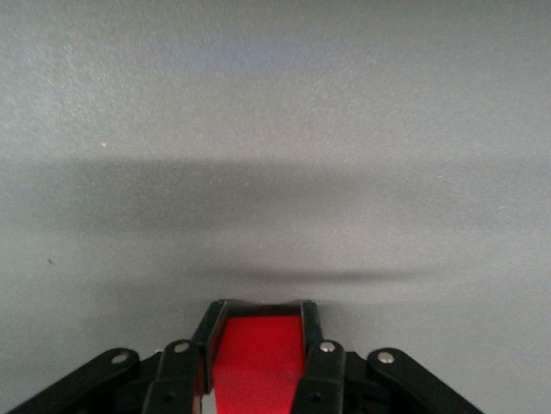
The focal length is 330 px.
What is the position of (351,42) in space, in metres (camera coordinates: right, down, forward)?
(0.029, -0.065, 0.130)

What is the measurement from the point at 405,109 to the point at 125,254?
0.443 ft

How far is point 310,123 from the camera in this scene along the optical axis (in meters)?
0.14

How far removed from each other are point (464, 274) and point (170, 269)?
5.26 inches

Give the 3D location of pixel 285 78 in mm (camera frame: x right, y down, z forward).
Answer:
(3, -52, 133)

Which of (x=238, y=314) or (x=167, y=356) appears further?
(x=238, y=314)

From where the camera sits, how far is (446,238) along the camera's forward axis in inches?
5.84

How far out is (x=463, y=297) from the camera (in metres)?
0.15

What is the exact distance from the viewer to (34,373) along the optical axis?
0.16m

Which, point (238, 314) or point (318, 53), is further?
point (238, 314)

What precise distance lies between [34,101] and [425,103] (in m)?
0.16

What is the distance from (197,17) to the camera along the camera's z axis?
0.418 ft

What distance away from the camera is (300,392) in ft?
0.29

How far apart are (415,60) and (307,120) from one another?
0.160 feet

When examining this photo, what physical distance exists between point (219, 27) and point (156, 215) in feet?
0.26

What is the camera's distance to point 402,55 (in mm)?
132

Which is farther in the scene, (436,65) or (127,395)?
(436,65)

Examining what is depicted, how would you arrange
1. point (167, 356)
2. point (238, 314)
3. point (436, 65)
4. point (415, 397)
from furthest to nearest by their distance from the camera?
point (238, 314)
point (436, 65)
point (167, 356)
point (415, 397)

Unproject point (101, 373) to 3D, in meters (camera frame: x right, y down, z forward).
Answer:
(-0.055, 0.051, 0.102)

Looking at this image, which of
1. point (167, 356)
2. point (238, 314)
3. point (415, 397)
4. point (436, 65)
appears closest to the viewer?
point (415, 397)

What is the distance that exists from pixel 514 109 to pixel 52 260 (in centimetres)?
20.8

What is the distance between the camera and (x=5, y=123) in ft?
0.44

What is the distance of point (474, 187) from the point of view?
0.14m
